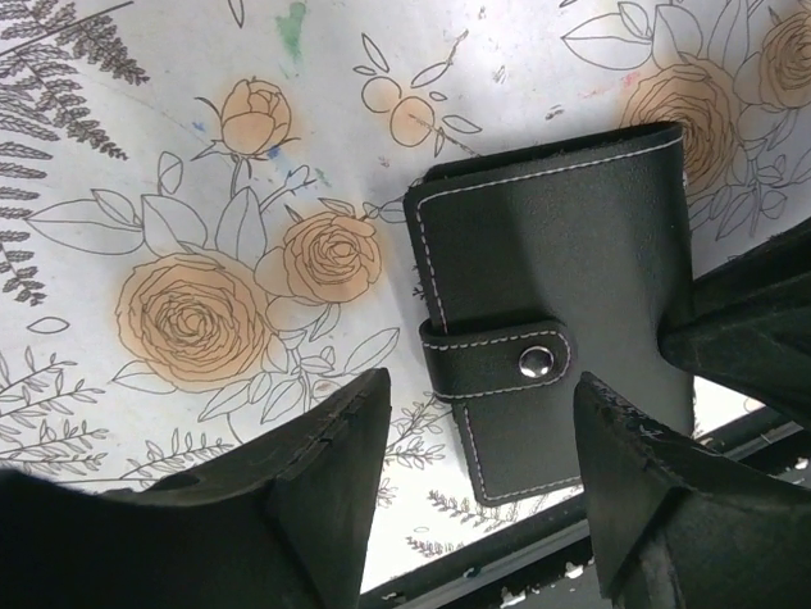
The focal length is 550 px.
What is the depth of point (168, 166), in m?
0.14
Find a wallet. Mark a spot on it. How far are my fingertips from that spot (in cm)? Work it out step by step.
Where the fingertips would meet: at (478, 383), depth ~ 14.9 cm
Wallet: at (550, 223), depth ~ 14.2 cm
Forward = object depth - fingertip depth = 14.2 - 14.9 = -0.7 cm
Right of the fingertips ~ 1.9 cm
Down from the fingertips ~ -4.2 cm
Straight-line distance = sqrt(forward**2 + right**2 + down**2) = sqrt((-0.7)**2 + 1.9**2 + (-4.2)**2) = 4.7 cm
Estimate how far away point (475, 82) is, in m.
0.14
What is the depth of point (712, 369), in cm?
15.5
